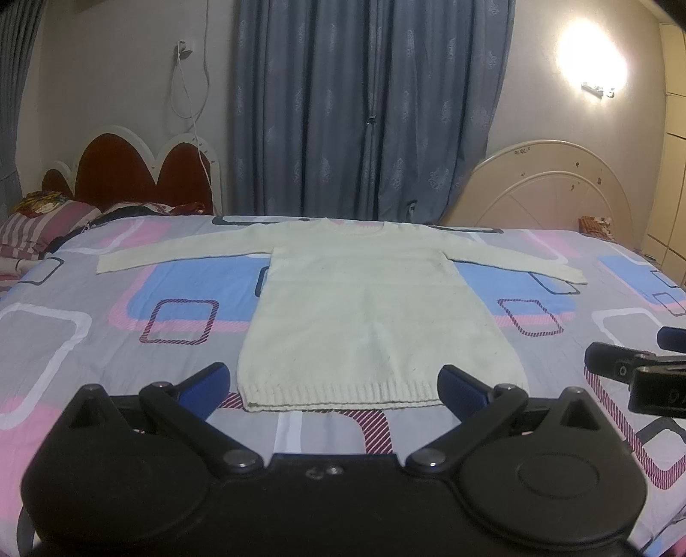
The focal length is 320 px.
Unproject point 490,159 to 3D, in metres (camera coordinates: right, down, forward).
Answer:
(0.859, -0.746, 1.517)

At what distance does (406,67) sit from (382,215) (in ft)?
2.620

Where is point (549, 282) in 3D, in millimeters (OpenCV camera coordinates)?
(470, -22, 587)

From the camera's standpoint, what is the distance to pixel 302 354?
42.2 cm

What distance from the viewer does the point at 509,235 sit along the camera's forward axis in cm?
78.6

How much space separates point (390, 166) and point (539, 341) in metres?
1.273

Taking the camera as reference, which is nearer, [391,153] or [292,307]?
[292,307]

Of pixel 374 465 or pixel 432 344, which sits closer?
pixel 374 465

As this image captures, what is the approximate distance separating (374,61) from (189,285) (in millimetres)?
1393

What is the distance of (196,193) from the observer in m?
1.522

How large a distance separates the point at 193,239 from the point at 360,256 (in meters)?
0.372

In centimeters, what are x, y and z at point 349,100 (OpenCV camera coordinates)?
(6.3, -94.5, 136.5)

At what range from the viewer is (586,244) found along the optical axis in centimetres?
77.6

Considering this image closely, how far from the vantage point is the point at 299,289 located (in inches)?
21.28

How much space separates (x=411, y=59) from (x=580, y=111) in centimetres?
120.5

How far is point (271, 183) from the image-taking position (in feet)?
4.887

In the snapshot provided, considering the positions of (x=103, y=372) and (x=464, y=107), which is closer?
(x=103, y=372)

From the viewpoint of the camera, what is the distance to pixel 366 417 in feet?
1.114

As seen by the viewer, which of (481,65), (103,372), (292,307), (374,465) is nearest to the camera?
(374,465)

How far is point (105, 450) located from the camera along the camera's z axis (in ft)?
0.172

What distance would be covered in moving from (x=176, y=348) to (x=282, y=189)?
1.258m

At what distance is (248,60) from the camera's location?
1193 mm

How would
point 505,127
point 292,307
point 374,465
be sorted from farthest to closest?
point 505,127 → point 292,307 → point 374,465
